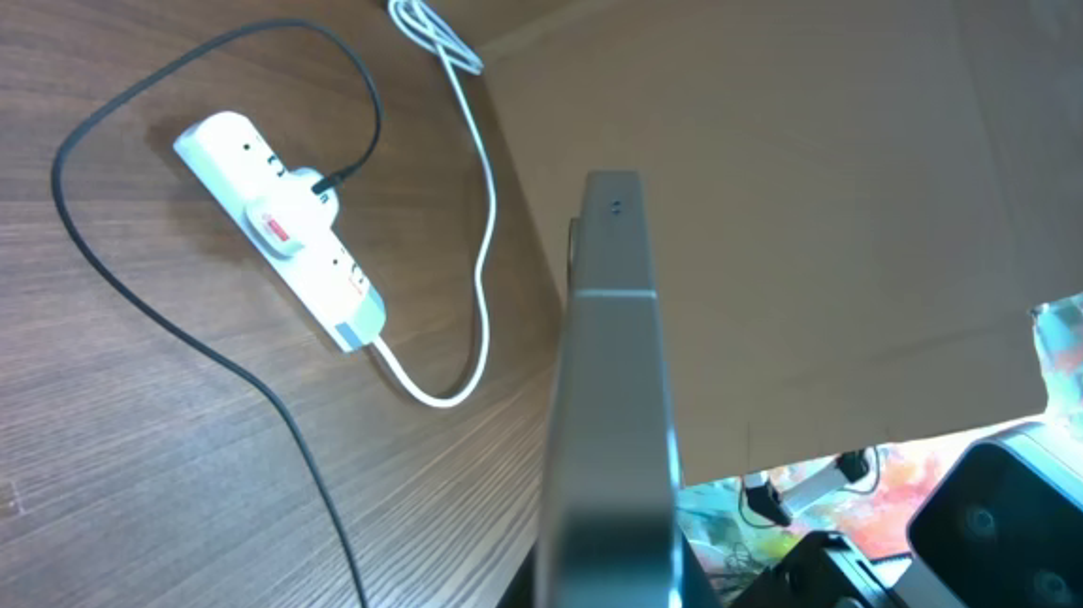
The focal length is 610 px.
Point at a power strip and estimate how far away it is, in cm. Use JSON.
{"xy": [223, 149], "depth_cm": 43.7}
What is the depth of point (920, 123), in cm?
81.3
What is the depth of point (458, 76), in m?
0.872
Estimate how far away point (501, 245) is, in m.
0.866
